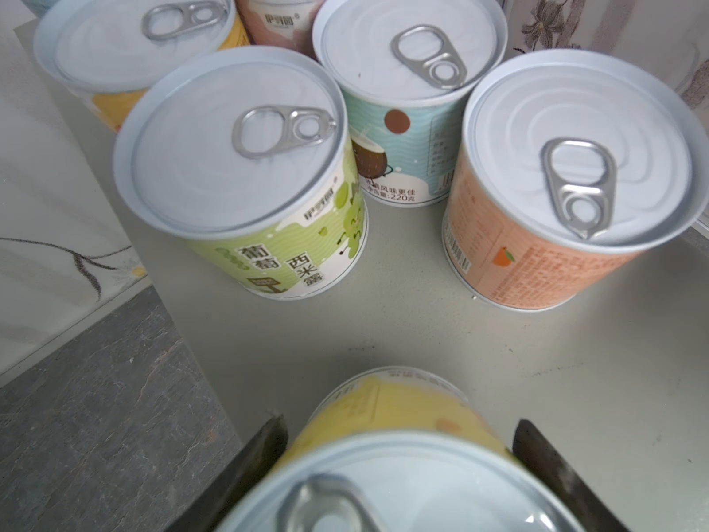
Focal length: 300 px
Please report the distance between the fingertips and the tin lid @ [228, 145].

Approx. 4.1 in

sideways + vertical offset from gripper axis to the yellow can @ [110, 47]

Left: 4.4 in; up: 4.2 in

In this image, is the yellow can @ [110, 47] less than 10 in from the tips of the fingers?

Yes

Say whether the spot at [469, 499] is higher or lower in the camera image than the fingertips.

Lower

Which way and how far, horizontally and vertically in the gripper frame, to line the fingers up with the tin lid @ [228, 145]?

Left: 2.2 in; up: 3.0 in

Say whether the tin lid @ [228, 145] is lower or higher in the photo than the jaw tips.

Higher

